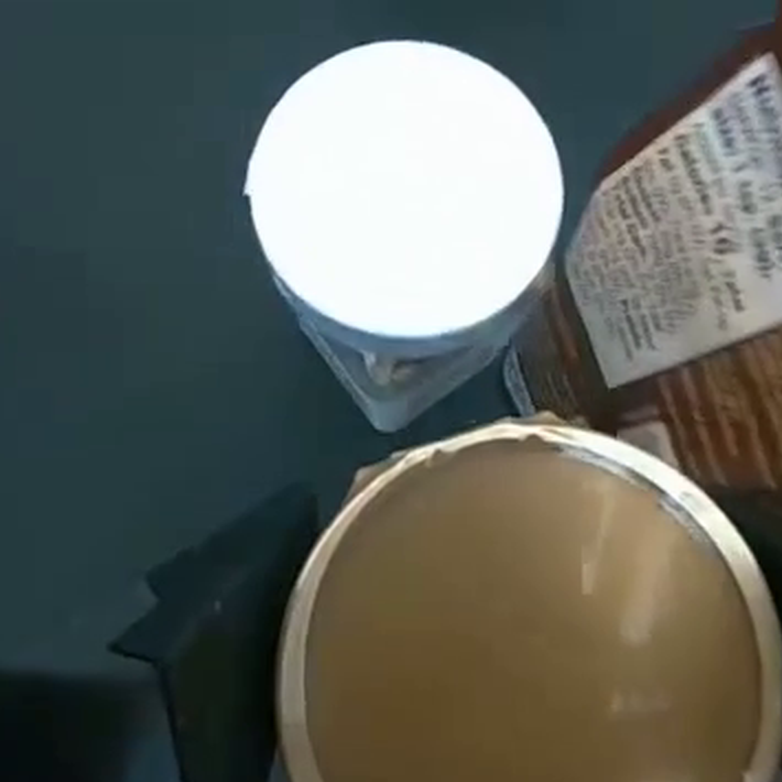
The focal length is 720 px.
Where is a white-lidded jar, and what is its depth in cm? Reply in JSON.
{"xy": [399, 201], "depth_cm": 10.3}
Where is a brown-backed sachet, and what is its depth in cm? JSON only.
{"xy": [772, 289], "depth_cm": 11.8}
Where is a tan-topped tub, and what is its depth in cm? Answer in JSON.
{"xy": [529, 617], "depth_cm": 8.2}
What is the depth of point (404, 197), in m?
0.103
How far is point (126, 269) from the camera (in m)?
0.206
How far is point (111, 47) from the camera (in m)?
0.215
